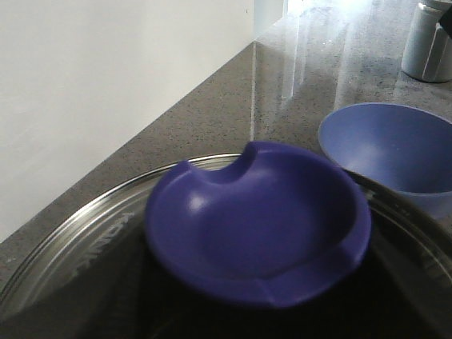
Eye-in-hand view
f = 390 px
Prompt: How far are the tips of the gripper jaws from the lighter blue bowl at (404, 147)? No need to be exact.
Response: Looks like 0.36 m.

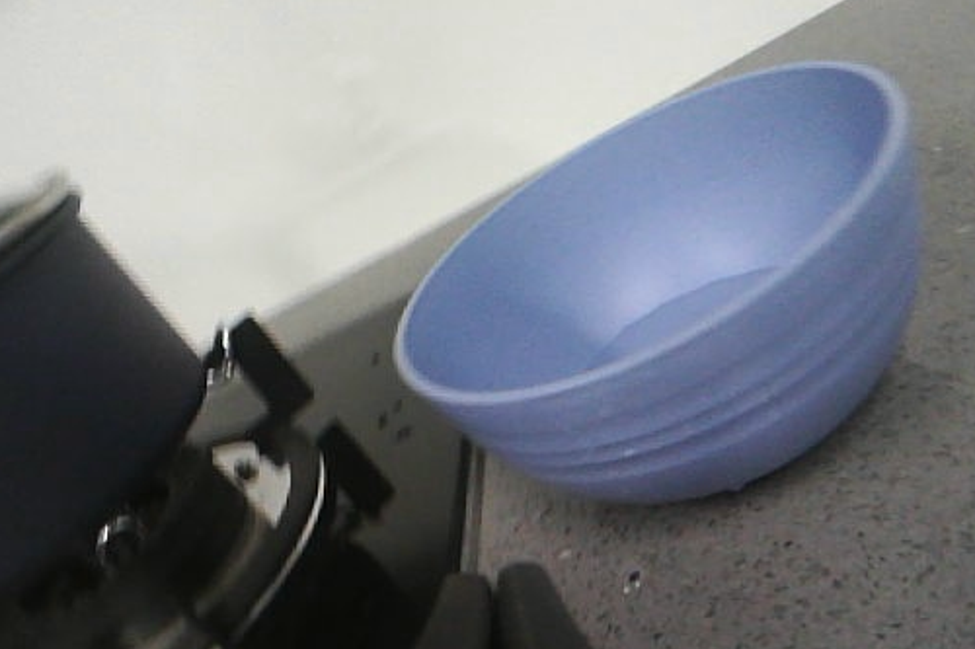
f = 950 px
Prompt: How far are the tips of the gripper jaws from the light blue bowl at (646, 322)? No need to be exact.
Response: Looks like 0.23 m.

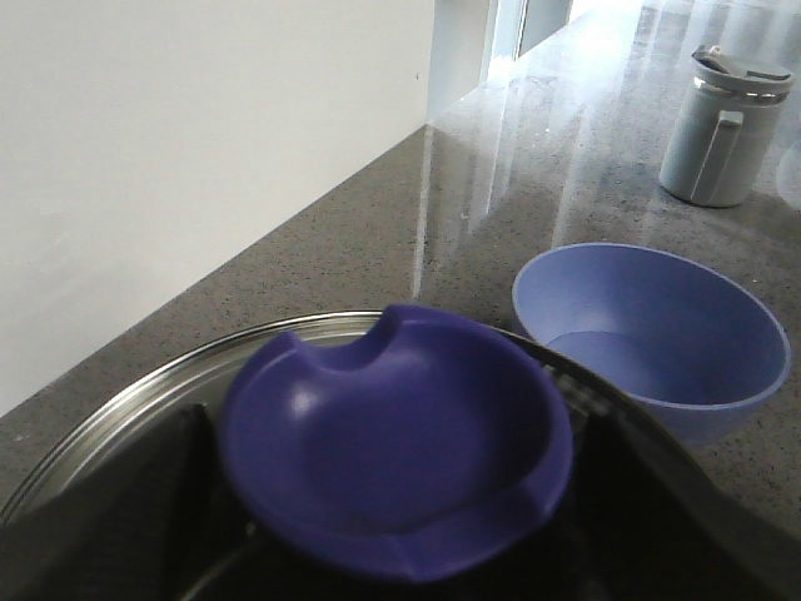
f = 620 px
Prompt: How far are the tips of the gripper jaws from the lighter blue bowl at (646, 316)? No need to be exact.
Response: Looks like 0.35 m.

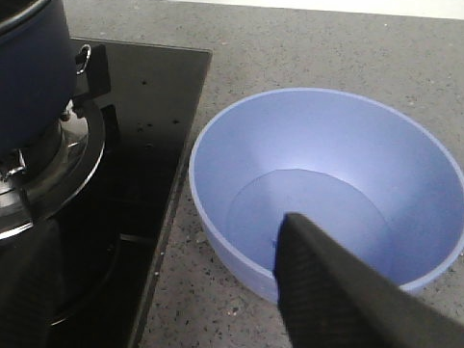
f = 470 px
Prompt: How far are the tips of the gripper jaws from the light blue bowl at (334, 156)? No need to be exact.
Response: Looks like 0.25 m.

